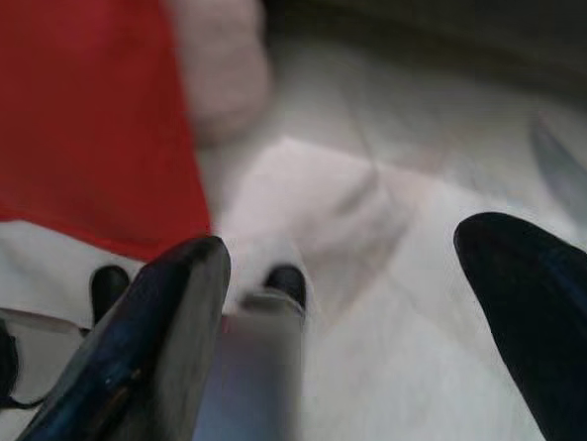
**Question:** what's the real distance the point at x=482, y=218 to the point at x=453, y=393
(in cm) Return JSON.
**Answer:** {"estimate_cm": 62.6}

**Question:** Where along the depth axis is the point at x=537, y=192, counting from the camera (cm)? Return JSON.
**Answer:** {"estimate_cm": 65.0}

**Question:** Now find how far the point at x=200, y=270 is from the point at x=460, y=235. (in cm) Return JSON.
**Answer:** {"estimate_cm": 6.5}

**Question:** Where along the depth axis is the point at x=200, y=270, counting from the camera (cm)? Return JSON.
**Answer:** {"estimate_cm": 8.0}

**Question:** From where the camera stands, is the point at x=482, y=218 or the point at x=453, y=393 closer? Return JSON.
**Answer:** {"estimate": "point at x=482, y=218"}

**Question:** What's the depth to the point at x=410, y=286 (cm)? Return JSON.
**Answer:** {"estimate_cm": 62.4}

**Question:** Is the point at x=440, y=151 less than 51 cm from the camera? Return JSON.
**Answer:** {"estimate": false}

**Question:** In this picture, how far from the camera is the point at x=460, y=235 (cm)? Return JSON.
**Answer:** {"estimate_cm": 10.1}

